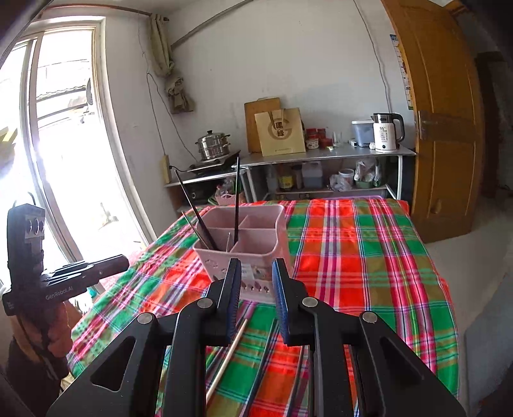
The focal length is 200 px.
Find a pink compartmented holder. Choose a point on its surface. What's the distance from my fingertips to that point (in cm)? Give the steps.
Where the fingertips would meet: pixel (256, 269), depth ≈ 12.9 cm
Pink compartmented holder: pixel (262, 242), depth ≈ 31.3 cm
Forward = object depth - fingertip depth = 31.3 - 12.9 = 18.4 cm
Right of the fingertips ≈ 1.1 cm
Down from the fingertips ≈ 0.7 cm
Total distance = sqrt(forward^2 + right^2 + down^2) = sqrt(18.4^2 + 1.1^2 + 0.7^2) = 18.4 cm
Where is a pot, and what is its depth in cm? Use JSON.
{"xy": [212, 147], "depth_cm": 141.2}
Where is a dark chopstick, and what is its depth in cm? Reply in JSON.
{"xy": [200, 220], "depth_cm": 34.4}
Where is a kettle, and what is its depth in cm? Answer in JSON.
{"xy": [385, 133], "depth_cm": 88.1}
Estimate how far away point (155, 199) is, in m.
1.434
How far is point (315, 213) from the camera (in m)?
0.547
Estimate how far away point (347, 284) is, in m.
0.303
